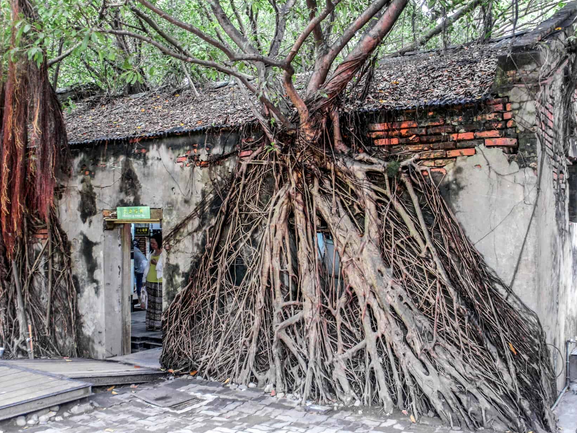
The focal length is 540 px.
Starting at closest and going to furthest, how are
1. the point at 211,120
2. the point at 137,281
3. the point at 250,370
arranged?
the point at 250,370
the point at 211,120
the point at 137,281

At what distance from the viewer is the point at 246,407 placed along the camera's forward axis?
16.8 ft

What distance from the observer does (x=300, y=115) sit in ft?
18.5

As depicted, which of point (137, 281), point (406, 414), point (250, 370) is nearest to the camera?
point (406, 414)

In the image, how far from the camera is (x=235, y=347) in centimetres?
592

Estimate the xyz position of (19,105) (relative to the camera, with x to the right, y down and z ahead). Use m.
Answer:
(-3.46, -1.43, 6.95)

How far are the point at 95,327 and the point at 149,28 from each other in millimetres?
5018

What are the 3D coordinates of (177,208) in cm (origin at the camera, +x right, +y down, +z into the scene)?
(-139, -11, 678)

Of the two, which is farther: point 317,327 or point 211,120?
point 211,120

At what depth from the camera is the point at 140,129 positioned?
7.35 metres

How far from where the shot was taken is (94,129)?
8079 mm

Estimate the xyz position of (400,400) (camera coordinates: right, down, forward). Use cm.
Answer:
(100, 163, 480)

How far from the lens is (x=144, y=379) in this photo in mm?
6111

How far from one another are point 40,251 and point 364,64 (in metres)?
5.25

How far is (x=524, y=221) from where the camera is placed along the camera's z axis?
4955mm

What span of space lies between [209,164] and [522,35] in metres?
3.76

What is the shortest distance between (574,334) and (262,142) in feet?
13.9

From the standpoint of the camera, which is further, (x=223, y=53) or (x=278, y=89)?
(x=223, y=53)

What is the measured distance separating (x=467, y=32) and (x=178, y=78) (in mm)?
5153

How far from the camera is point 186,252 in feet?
22.0

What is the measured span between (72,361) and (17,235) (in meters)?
2.04

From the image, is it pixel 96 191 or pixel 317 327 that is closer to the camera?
pixel 317 327

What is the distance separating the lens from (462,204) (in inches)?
205
